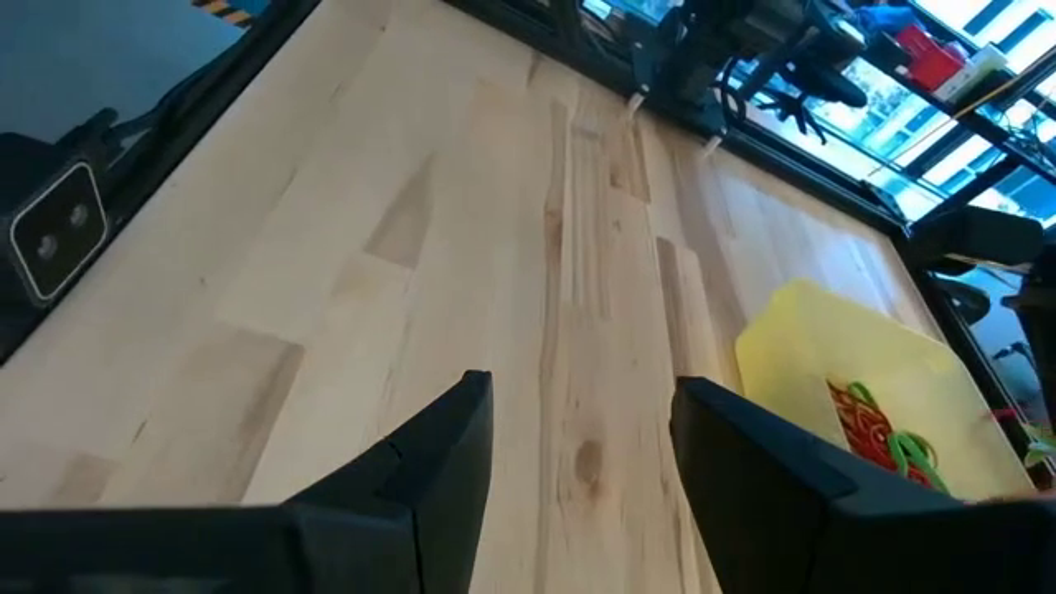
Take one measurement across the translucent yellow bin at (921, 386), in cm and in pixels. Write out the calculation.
Physical size ≈ 22.8 cm
Edges: (747, 326), (1014, 453)
Size in the image = √((1014 − 747)² + (453 − 326)²) = 296 px
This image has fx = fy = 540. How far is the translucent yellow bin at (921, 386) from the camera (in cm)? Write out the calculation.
Depth = focal length × physical size / size in the image = 540 × 22.8 / 296 = 41.6 cm
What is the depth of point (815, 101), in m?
3.319
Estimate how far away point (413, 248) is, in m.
0.320
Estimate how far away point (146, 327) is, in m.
0.224
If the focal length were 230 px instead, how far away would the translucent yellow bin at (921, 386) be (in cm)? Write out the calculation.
Depth = focal length × physical size / size in the image = 230 × 22.8 / 296 = 17.7 cm
